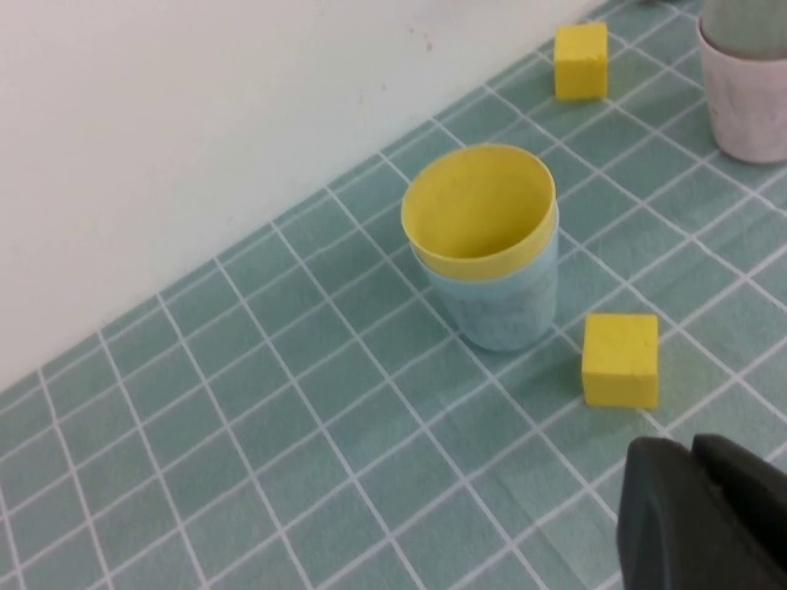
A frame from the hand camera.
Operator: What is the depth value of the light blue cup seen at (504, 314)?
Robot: around 38.9 centimetres
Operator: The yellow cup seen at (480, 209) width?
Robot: around 7.6 centimetres
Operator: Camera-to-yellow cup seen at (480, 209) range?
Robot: around 40.9 centimetres
